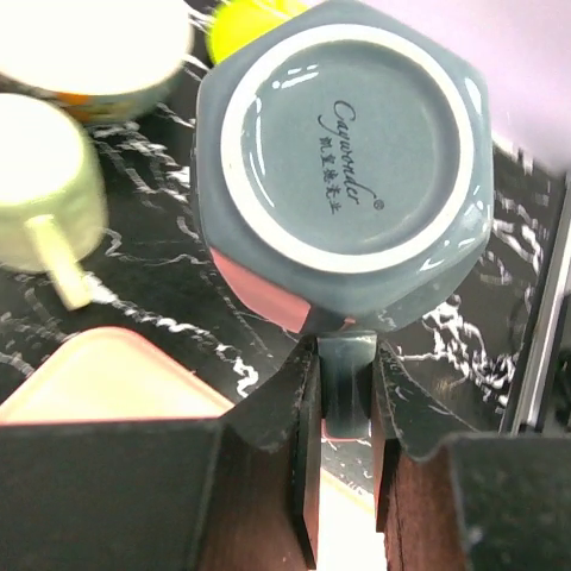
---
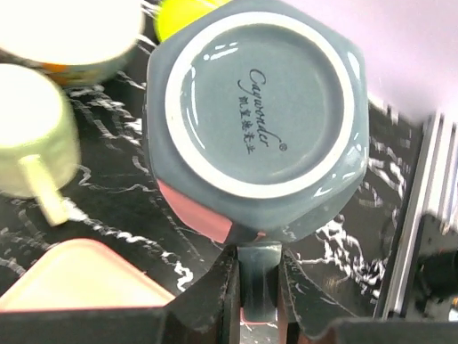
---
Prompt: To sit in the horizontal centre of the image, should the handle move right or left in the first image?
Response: right

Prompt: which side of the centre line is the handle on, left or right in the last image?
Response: left

